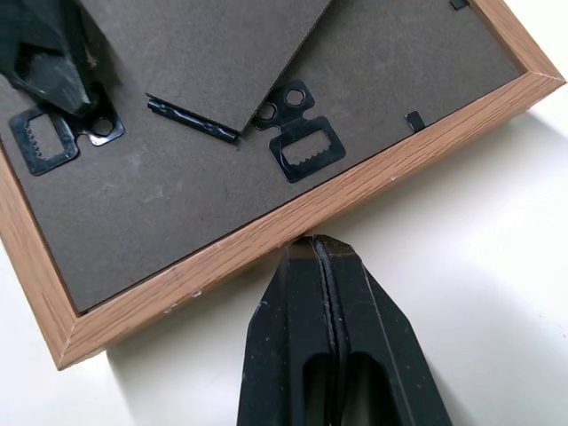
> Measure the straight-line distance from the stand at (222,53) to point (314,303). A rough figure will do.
8 cm
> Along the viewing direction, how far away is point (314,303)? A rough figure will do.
7 cm
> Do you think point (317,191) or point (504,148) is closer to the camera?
Point (317,191)
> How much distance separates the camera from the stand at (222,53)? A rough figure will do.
10 cm
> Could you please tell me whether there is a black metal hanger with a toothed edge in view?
Yes, there is a black hanger with a toothed edge in view.
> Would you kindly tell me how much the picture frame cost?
Sorry, the photo can't tell me that.
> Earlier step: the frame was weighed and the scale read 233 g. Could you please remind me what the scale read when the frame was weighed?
It read 233 g.
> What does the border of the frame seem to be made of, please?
It seems to be made of wood, or something with a wood-grain finish.
